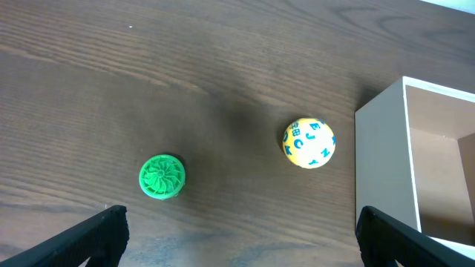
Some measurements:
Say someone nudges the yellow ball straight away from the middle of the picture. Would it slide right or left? Right
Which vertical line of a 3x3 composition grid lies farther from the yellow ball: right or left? Left
